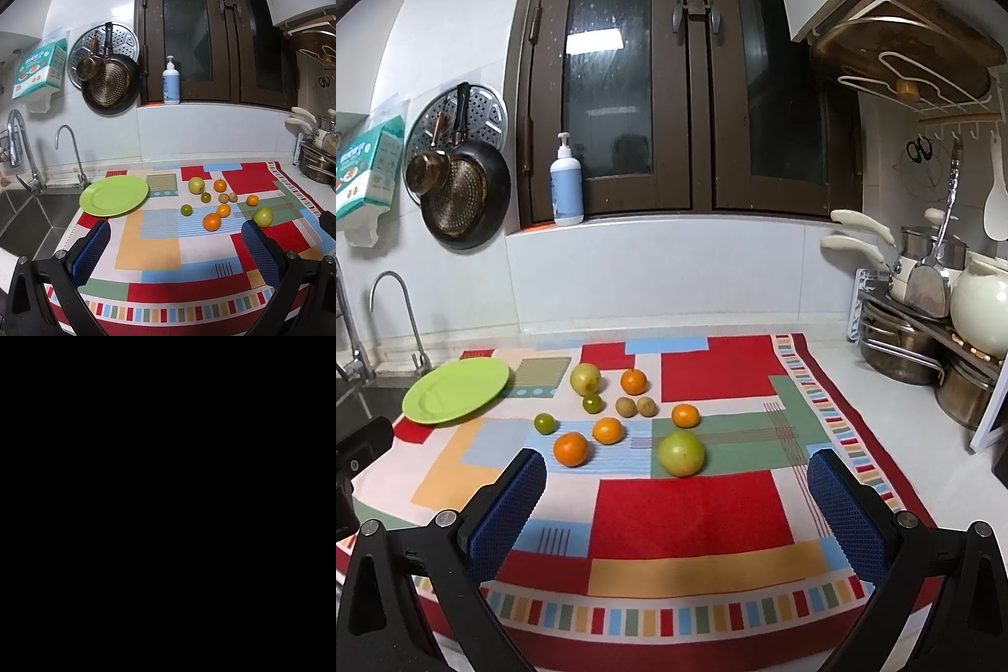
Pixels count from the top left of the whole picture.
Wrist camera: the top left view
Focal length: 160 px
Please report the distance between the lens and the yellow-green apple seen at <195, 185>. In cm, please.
45.4 cm.
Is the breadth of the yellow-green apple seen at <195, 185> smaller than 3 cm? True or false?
False.
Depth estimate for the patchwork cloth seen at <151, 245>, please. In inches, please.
12.1 in.
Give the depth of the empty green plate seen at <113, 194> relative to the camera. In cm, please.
47.2 cm.
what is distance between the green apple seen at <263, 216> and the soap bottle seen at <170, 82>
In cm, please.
50.3 cm.
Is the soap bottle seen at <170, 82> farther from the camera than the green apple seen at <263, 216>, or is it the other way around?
The soap bottle.
